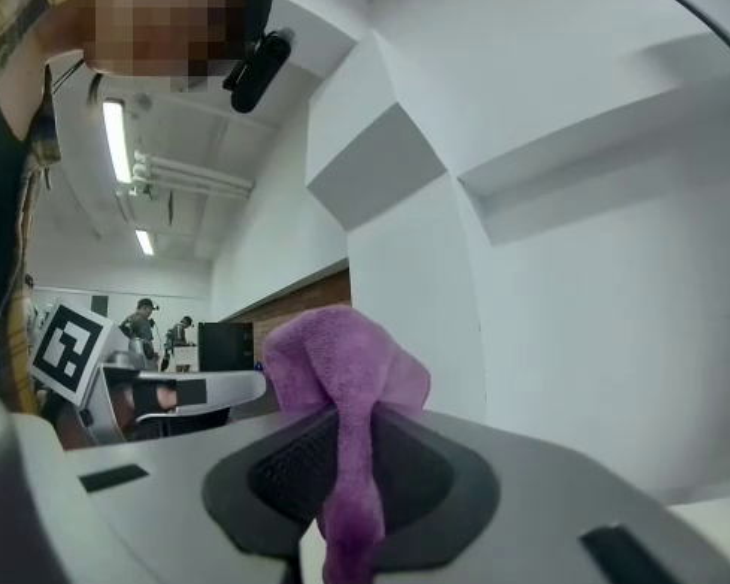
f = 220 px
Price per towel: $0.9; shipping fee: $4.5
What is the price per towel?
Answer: The price per towel is $0.9.
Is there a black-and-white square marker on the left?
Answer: Yes, there is one.
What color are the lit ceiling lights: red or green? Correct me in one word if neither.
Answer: White
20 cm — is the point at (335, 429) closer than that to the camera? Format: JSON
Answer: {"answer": true}
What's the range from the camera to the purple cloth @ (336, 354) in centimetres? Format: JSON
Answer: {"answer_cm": 10.5}
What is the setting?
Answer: It is an indoor room with white walls and ceiling lights.
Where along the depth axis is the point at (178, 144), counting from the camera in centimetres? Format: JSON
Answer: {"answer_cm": 176.0}
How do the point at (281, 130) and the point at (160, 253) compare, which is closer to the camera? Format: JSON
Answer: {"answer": "point at (281, 130)"}
